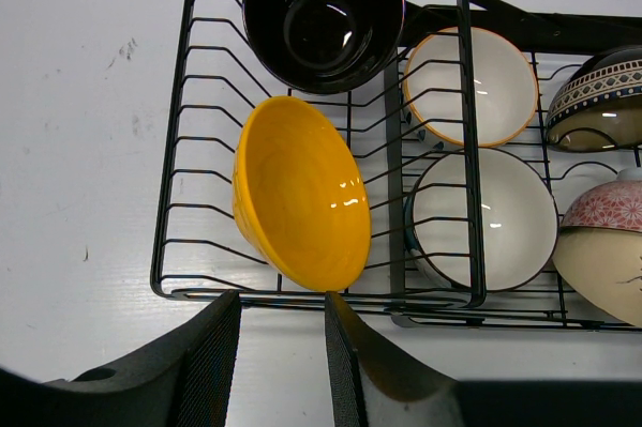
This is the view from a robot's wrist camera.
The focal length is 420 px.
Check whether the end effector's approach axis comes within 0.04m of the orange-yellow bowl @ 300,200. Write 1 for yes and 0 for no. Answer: 0
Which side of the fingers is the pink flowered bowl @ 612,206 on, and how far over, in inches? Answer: 9.4 right
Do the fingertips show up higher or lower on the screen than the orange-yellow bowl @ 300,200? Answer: lower
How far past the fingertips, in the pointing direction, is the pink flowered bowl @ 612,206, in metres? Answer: 0.143
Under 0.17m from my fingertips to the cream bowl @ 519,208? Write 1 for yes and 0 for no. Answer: 0
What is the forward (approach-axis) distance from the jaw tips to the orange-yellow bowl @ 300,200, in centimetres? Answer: 12.3
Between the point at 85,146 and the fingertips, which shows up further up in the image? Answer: the point at 85,146
